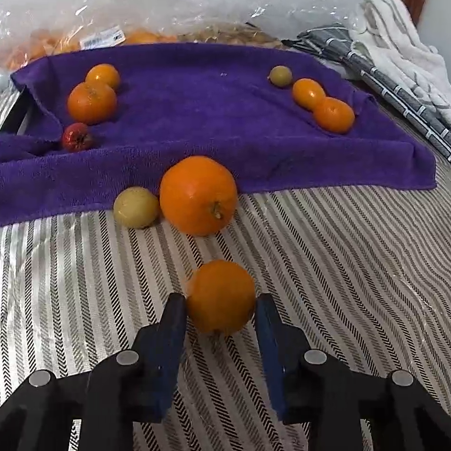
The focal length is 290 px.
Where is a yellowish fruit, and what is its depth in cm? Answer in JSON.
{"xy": [136, 207], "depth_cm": 14.8}
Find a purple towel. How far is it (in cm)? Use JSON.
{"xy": [186, 120], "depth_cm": 22.8}
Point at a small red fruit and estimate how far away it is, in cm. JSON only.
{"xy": [77, 136], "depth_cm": 17.4}
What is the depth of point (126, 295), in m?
0.135
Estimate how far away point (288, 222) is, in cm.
18.1
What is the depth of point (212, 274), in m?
0.117
